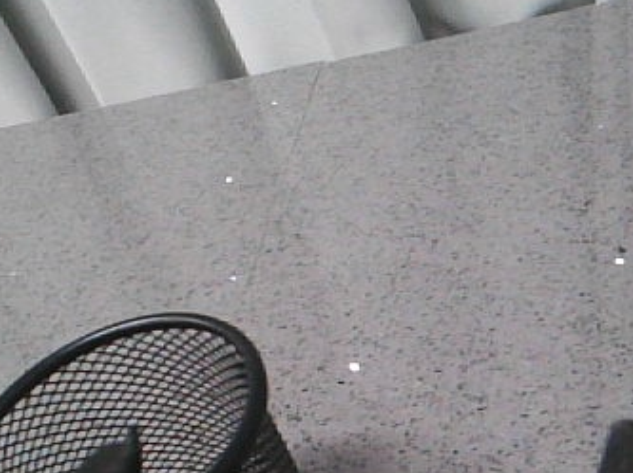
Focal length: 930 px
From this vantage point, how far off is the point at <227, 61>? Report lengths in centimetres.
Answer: 70.3cm
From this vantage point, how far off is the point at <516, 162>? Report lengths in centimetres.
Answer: 48.1cm
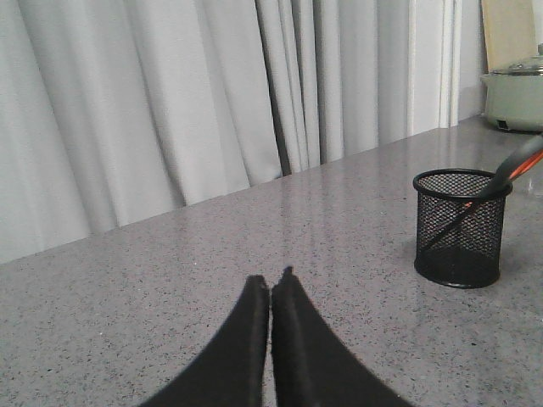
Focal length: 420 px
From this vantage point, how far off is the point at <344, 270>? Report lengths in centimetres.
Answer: 46.4cm
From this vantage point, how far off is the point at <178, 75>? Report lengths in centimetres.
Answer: 64.9cm
